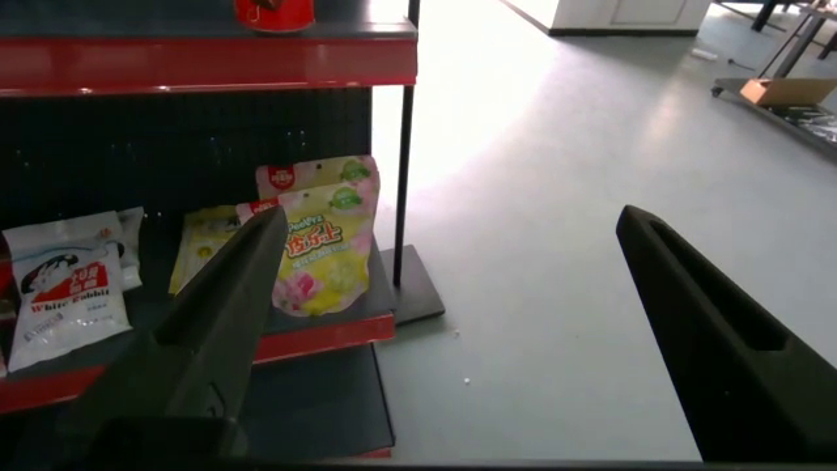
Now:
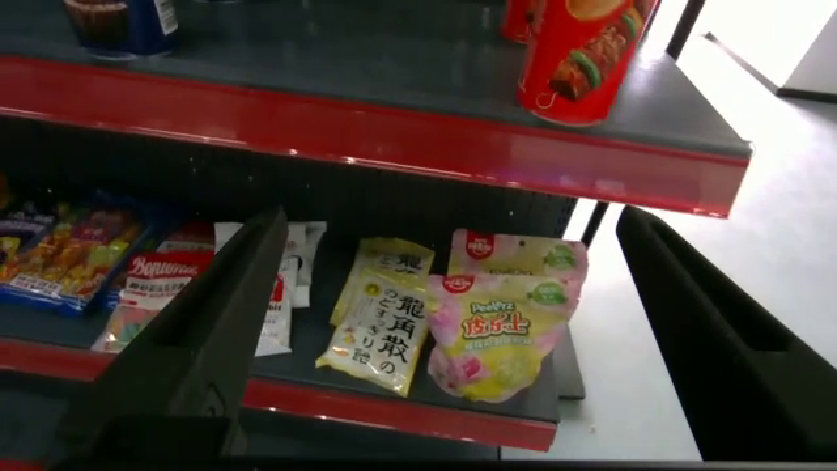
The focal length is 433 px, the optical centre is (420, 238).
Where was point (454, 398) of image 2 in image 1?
[302, 319]
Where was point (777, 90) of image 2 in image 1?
[549, 31]
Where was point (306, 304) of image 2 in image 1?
[138, 283]
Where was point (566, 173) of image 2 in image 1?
[288, 70]
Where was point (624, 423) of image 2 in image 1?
[480, 321]
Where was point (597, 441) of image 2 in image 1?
[461, 343]
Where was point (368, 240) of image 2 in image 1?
[192, 213]
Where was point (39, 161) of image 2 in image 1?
out of view
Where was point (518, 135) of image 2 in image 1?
[238, 45]
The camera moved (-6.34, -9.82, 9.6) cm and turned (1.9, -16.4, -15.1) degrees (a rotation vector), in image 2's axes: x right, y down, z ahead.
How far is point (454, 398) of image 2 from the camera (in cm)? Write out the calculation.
In image 1: (302, 319)
Lens distortion: small
Without the rotation = (302, 319) rotated by (-1.9, 16.4, 15.1) degrees = (409, 314)
Disparity in y = 314 - 398 = -84 px
Pixels from centre = 314 - 238 = 76 px
Depth = (focal length * move down - pixels from centre * move ahead) / disparity = (433 * (-9.82) - 76 * 9.6) / (-84) = (-4252.06 - 729.6) / (-84) = -4981.66 / (-84) = 59.3 cm
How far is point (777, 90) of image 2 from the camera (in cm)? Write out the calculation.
In image 1: (549, 31)
Lens distortion: small
Without the rotation = (549, 31) rotated by (-1.9, 16.4, 15.1) degrees = (755, 81)
Disparity in x = 755 - 777 = -22 px
Pixels from centre = 755 - 420 = 335 px
Depth = (focal length * move right - pixels from centre * move ahead) / disparity = (433 * (-6.34) - 335 * 9.6) / (-22) = (-2745.22 - 3216) / (-22) = -5961.22 / (-22) = 271.0 cm
